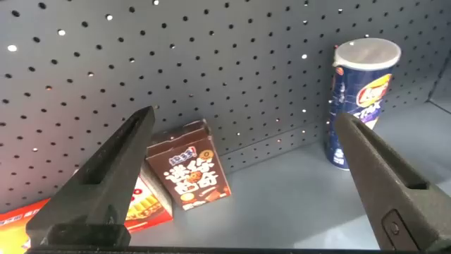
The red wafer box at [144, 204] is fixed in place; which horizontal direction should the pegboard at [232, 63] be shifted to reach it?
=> left
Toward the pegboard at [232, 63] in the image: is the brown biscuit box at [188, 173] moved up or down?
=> up
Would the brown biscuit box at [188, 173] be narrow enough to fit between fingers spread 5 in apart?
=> yes
